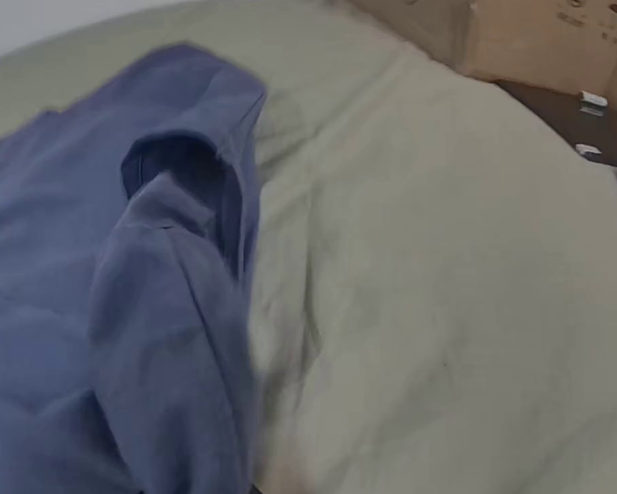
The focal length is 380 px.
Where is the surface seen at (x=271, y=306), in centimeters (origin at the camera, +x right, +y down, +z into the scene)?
(-1.6, 2.5, 16.4)

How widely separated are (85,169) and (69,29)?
76.2 cm

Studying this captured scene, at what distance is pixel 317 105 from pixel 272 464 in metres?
0.264

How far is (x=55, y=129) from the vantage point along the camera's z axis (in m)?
0.285

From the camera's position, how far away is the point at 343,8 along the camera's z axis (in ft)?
2.069

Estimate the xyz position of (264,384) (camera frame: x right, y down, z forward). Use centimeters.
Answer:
(-1.6, 5.2, 13.9)

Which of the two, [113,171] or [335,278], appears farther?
[113,171]

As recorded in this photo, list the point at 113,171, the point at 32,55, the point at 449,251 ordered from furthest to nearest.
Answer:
the point at 32,55 → the point at 113,171 → the point at 449,251

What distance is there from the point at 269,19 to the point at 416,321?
0.543 meters

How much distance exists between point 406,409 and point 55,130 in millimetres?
342

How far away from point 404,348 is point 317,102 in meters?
0.221

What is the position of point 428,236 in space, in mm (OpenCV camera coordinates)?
(64, -7, 203)

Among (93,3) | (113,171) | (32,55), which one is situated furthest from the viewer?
(93,3)

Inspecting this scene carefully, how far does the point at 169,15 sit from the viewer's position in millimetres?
631

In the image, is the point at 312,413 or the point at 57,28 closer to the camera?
the point at 312,413

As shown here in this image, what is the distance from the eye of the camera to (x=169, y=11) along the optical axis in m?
0.660

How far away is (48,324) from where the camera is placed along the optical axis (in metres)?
0.150

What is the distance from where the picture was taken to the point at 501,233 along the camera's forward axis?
21.2 centimetres

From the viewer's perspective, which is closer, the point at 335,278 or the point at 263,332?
the point at 263,332

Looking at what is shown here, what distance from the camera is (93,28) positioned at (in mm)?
650

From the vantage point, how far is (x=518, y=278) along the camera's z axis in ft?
0.622

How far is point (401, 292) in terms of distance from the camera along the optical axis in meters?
0.175

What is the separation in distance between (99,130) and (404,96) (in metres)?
0.258
